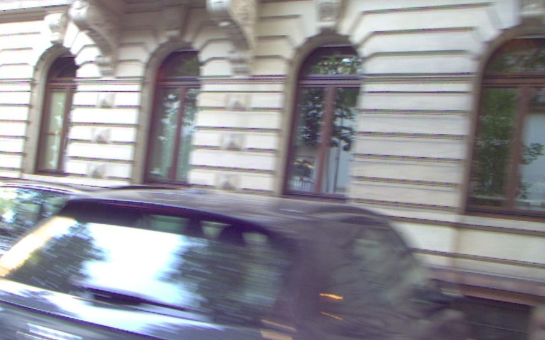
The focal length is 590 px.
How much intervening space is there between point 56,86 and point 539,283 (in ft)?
28.4

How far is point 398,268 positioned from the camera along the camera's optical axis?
10.6 feet

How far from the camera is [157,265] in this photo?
6.87ft

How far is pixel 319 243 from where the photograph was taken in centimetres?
228

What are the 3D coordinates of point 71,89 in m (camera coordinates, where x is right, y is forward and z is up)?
(-3.73, 10.92, 1.44)

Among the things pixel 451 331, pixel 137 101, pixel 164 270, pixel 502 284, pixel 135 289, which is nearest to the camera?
pixel 164 270

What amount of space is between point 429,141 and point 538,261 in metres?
1.91

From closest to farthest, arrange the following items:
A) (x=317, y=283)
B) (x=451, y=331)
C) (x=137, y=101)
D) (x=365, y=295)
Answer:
(x=317, y=283)
(x=365, y=295)
(x=451, y=331)
(x=137, y=101)

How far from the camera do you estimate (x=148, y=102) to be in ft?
32.7

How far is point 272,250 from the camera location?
2.09 m

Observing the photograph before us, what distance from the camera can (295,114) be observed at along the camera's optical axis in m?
9.06

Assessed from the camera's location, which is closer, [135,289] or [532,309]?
[135,289]

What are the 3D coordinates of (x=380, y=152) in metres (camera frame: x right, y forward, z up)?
(1.40, 8.06, 0.21)

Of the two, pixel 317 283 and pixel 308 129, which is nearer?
pixel 317 283

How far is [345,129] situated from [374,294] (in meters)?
10.6

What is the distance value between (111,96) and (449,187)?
564cm

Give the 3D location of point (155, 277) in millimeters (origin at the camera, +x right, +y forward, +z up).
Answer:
(-425, 2097, -376)

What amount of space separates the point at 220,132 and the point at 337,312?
7.04 m

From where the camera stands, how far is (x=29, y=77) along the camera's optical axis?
10922 millimetres

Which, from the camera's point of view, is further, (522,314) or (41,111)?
(41,111)

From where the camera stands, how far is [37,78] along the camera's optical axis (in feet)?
36.3

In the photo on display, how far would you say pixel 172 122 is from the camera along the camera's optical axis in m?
10.4

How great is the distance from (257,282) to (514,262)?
606 cm
